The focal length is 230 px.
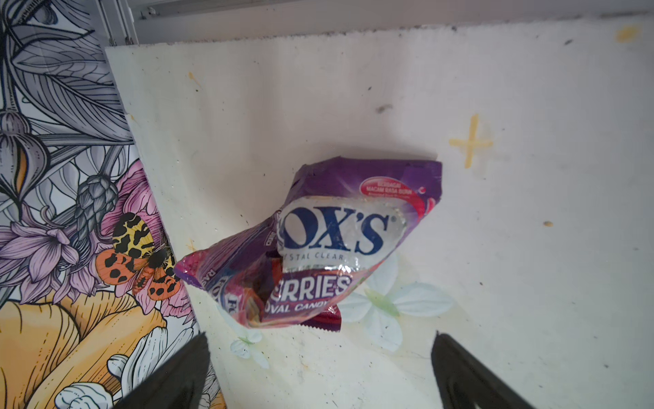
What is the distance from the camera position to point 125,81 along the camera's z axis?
22.0 centimetres

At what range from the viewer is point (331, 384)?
27.1 centimetres

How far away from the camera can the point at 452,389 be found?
8.1 centimetres

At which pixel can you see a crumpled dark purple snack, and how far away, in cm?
[340,240], 11.1 cm

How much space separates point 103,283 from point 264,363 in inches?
9.28

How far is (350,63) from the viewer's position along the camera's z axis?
0.412ft

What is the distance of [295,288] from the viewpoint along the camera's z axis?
4.18 inches

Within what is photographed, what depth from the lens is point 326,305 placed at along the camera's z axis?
0.399ft

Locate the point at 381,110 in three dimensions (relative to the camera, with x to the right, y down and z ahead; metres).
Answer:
(0.034, -0.056, 0.128)

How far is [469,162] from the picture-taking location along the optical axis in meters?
0.119

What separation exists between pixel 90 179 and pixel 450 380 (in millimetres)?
372

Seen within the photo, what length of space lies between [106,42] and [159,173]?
12.8 cm

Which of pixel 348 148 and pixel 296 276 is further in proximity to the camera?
pixel 348 148

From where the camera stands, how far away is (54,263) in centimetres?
25.0

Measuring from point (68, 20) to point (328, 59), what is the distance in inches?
11.16

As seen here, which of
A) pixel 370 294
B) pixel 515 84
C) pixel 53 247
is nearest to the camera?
pixel 515 84

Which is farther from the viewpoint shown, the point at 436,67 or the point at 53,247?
the point at 53,247

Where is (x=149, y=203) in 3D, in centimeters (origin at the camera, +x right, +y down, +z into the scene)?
(-24.3, -1.8, 32.5)
